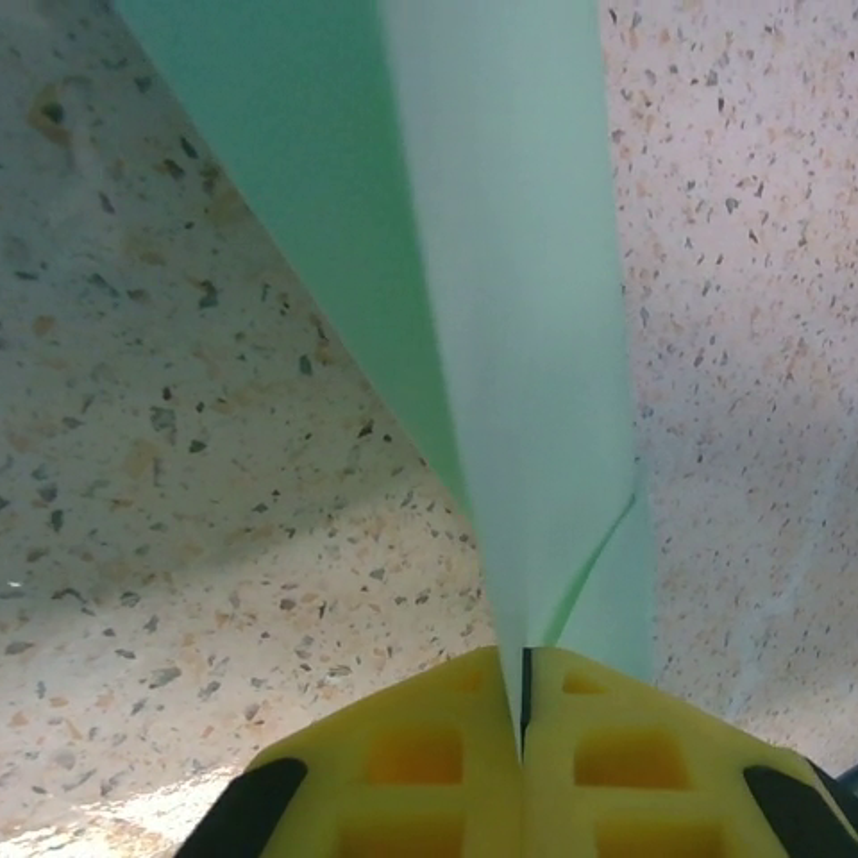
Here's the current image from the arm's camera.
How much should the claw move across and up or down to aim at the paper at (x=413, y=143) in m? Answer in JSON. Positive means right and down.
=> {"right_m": -0.017, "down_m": -0.064}
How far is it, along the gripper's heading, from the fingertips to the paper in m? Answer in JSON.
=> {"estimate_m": 0.042}
